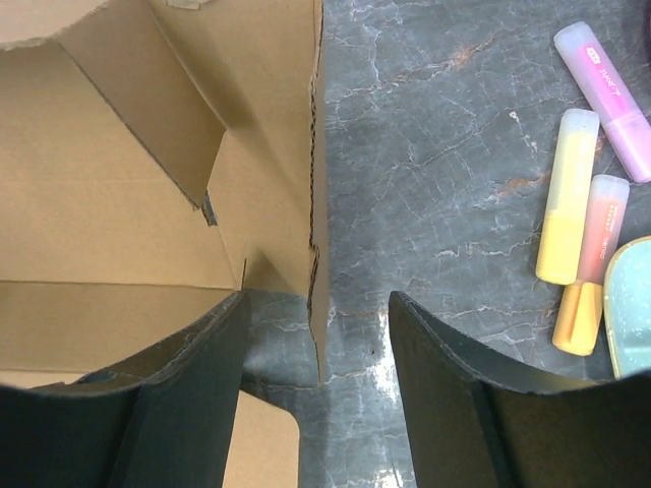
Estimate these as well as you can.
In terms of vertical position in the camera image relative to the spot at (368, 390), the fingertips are further up.
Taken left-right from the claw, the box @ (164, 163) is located 2 in to the left.
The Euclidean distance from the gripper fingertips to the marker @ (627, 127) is 10 in.
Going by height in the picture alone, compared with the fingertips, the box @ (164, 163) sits higher.
